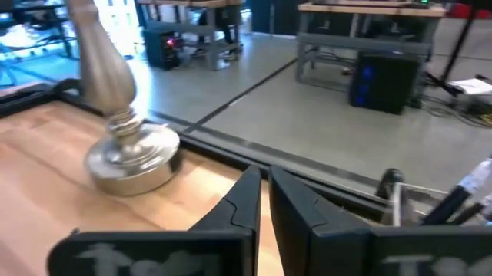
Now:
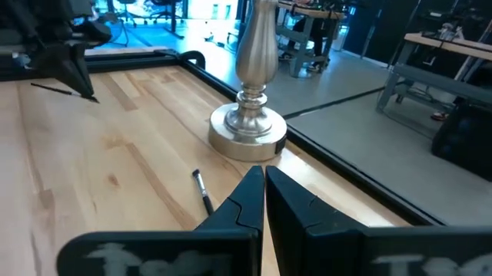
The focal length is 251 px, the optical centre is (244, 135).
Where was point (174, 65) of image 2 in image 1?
[50, 101]
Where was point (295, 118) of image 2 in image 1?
[224, 111]
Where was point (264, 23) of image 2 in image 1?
[96, 38]
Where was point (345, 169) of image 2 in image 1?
[249, 164]
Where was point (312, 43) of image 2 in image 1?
[221, 33]
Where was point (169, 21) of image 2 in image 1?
[61, 45]
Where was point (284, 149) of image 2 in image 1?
[185, 163]
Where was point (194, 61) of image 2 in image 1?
[73, 91]
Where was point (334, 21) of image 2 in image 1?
[234, 8]
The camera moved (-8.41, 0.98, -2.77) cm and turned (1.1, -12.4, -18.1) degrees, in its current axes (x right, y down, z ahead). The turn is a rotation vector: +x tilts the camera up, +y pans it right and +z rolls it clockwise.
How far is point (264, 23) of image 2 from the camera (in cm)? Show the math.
Match in image 1: (96, 38)
Lens distortion: small
Corrected for the turn = (96, 38) rotated by (-1.1, 12.4, 18.1) degrees = (194, 22)
Parallax in x = 194 - 264 = -70 px
Pixels from centre = 194 - 244 = -50 px
Depth = (focal length * move right - pixels from centre * move ahead) / parallax = (251 * (-8.41) - (-50) * (-2.77)) / (-70) = (-2110.91 - 138.5) / (-70) = -2249.41 / (-70) = 32.1 cm
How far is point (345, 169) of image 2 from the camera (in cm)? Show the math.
Match in image 1: (249, 164)
Lens distortion: small
Corrected for the turn = (249, 164) rotated by (-1.1, 12.4, 18.1) degrees = (293, 178)
Parallax in x = 293 - 345 = -52 px
Pixels from centre = 293 - 244 = 49 px
Depth = (focal length * move right - pixels from centre * move ahead) / parallax = (251 * (-8.41) - 49 * (-2.77)) / (-52) = (-2110.91 - (-135.73)) / (-52) = -1975.18 / (-52) = 38.0 cm
